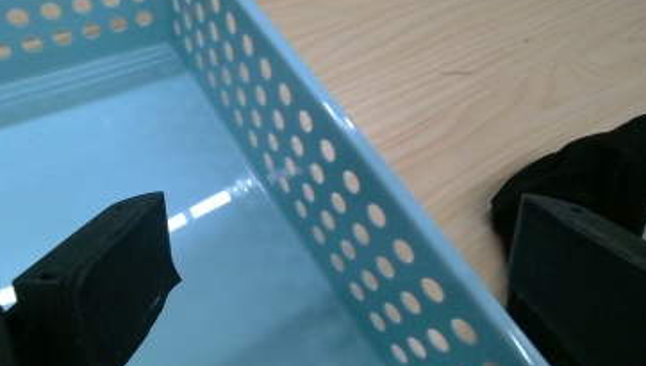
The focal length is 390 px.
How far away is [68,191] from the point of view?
18.4cm

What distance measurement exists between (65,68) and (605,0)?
19.28 inches

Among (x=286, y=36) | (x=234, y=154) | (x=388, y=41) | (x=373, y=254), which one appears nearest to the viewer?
(x=373, y=254)

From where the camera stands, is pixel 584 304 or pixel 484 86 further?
pixel 484 86

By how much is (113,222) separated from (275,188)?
0.123 meters

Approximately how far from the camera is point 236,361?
163mm

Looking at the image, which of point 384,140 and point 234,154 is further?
point 384,140

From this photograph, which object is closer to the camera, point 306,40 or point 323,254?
point 323,254

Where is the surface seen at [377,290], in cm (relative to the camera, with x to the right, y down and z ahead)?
(2.2, 4.3, 15.4)

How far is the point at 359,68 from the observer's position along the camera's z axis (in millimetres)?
276

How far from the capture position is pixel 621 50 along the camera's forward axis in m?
0.364

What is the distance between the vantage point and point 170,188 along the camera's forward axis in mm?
197

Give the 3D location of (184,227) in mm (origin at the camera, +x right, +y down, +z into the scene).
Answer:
(-68, 22, 188)

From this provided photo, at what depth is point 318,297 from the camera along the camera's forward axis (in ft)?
0.606

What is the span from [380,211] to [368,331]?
0.229 ft

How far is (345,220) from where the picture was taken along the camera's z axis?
15.4cm

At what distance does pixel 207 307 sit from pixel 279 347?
0.120ft

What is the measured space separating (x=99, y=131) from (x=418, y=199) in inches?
7.18

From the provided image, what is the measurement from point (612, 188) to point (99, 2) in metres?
0.267

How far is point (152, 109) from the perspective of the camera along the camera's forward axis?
0.219m

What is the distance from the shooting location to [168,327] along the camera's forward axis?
164 mm

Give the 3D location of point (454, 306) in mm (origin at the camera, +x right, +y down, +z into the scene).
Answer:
(40, 38, 120)

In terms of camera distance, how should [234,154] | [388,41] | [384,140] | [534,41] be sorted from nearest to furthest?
[234,154]
[384,140]
[388,41]
[534,41]
